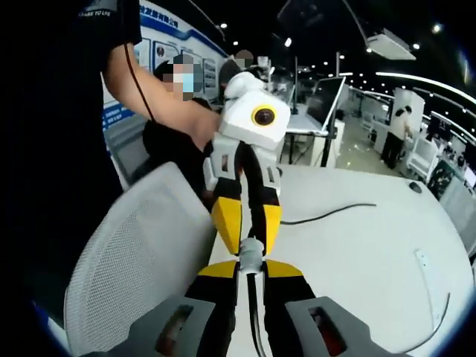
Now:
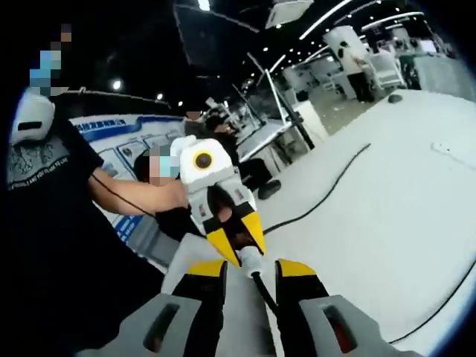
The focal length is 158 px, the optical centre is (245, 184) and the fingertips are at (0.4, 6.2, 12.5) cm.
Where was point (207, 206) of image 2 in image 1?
[233, 162]
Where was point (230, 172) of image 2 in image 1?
[274, 146]
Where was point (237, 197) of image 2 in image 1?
[267, 177]
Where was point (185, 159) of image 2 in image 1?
[247, 101]
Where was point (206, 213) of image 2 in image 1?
[228, 169]
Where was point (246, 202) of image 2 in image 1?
[274, 189]
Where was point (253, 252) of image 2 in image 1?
[259, 249]
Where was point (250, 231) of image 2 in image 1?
[266, 224]
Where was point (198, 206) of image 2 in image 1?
[222, 154]
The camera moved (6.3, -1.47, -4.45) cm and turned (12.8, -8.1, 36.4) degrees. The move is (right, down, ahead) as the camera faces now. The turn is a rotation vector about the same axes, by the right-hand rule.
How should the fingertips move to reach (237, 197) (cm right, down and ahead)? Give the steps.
In image 1: (267, 177)
Lens distortion: small
Without the rotation = (267, 177) rotated by (-12.8, 8.1, -36.4) degrees = (291, 191)
Parallax in x = 291 - 237 = 54 px
Pixels from centre = 291 - 245 = 46 px
Depth = (focal length × move right - pixels from centre × move ahead) / parallax = (158 × 6.3 - 46 × (-4.45)) / 54 = (995.4 - (-204.7)) / 54 = 1200.1 / 54 = 22.2 cm
Right of the camera = (x - centre x) × depth / focal length = (237 - 245) × 22.2 / 158 = -1.1 cm
Down from the camera = (y - centre y) × depth / focal length = (197 - 184) × 22.2 / 158 = 1.8 cm
From the fingertips = (right, down, depth) - fingertips = (-1.1, 1.8, 22.2) - (0.4, 6.2, 12.5) = (-1.5, -4.4, 9.7) cm
Between the fingers? no
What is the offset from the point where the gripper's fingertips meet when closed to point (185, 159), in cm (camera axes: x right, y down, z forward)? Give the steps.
In image 1: (247, 101)
Lens distortion: small
Without the rotation = (247, 101) rotated by (-12.8, 8.1, -36.4) degrees = (232, 147)
Parallax in x = 232 - 185 = 47 px
Pixels from centre = 232 - 245 = -13 px
Depth = (focal length × move right - pixels from centre × move ahead) / parallax = (158 × 6.3 - (-13) × (-4.45)) / 47 = (995.4 - 57.85) / 47 = 937.55 / 47 = 19.9 cm
Right of the camera ≈ -8.0 cm
Down from the camera ≈ -3.3 cm
From the fingertips = (right, down, depth) - fingertips = (-8.0, -3.3, 19.9) - (0.4, 6.2, 12.5) = (-8.4, -9.5, 7.4) cm
Between the fingers? no
